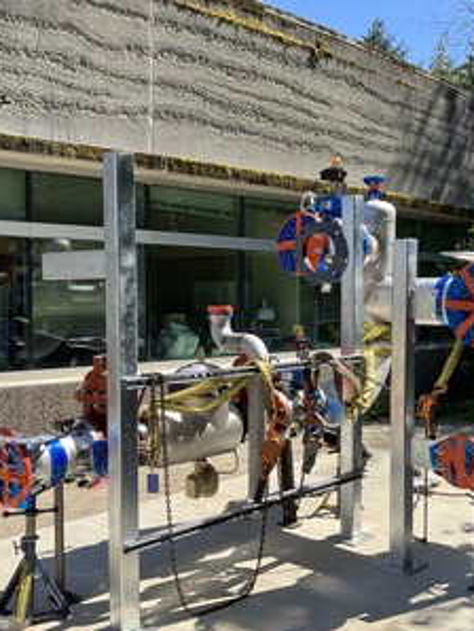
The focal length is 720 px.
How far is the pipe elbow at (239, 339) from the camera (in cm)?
450.0
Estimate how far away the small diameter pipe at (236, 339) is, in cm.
450.0
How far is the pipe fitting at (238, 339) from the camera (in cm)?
450.0
